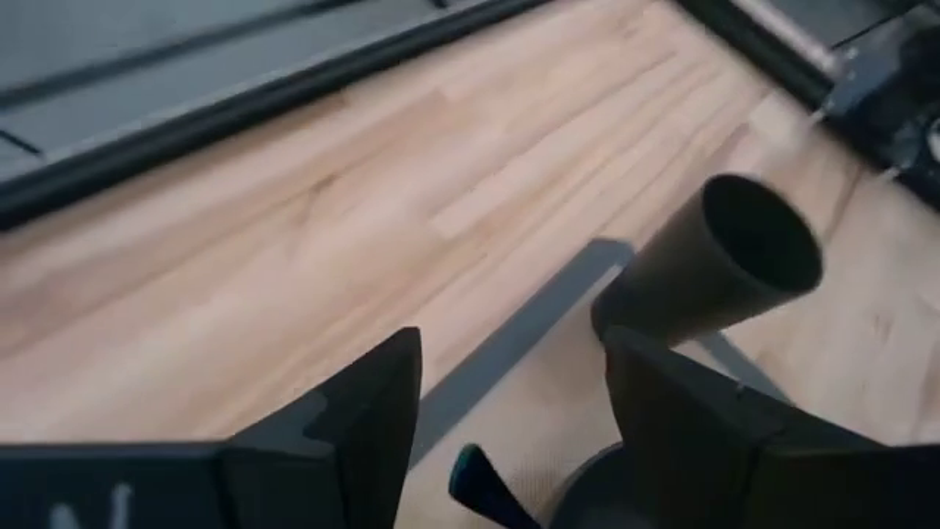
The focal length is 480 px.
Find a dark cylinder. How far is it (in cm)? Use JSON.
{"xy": [713, 266], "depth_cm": 23.6}
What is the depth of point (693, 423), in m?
0.07
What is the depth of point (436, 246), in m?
0.34
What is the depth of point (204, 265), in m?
0.28
